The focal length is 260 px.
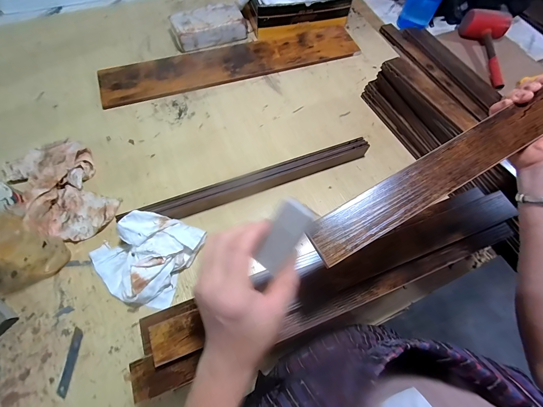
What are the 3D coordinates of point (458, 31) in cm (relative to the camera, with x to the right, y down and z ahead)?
(67.6, -62.5, 93.3)

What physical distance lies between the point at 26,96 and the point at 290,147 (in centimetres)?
70.1

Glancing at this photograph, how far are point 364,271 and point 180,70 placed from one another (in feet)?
2.340

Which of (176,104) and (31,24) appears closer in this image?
(176,104)

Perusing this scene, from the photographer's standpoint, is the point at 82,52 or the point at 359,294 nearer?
the point at 359,294

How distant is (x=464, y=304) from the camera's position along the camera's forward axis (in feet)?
4.340

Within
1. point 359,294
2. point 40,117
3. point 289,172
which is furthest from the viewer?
point 40,117

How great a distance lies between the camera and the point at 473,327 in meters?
1.297

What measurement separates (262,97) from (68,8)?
74.0 centimetres

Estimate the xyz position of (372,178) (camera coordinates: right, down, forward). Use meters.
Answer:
(0.242, -0.061, 0.619)

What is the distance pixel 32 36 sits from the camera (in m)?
0.779

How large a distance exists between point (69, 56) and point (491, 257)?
1.196m

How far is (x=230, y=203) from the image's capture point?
1.857 ft

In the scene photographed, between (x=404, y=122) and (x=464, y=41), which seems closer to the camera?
(x=404, y=122)

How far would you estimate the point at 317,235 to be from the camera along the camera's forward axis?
0.826 ft

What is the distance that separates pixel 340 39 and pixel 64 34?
85.3 cm

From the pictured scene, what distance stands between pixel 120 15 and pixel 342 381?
1.139 metres

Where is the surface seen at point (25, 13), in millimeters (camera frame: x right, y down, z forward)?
(-788, -608, 824)

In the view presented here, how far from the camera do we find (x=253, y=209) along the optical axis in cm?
56.9

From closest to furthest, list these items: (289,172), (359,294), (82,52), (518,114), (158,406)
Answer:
(518,114) → (359,294) → (158,406) → (289,172) → (82,52)

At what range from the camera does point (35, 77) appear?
0.704 metres

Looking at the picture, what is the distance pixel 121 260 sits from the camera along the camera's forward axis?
0.496 meters

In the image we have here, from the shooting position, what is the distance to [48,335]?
0.449m
